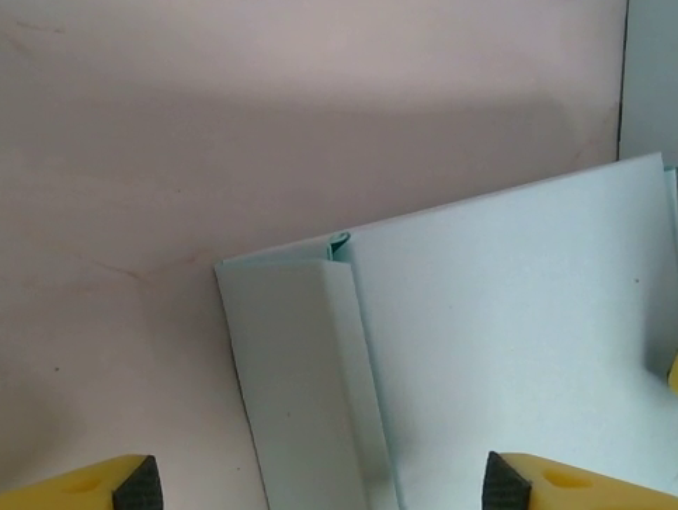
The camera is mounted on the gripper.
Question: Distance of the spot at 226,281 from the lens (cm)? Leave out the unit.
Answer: 11.8

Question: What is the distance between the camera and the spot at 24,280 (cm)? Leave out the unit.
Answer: 9.5

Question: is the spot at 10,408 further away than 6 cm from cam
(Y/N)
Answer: Y

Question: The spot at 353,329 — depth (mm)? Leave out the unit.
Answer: 96

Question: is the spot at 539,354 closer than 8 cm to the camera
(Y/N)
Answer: N

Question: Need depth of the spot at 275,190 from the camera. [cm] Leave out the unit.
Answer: 13.2

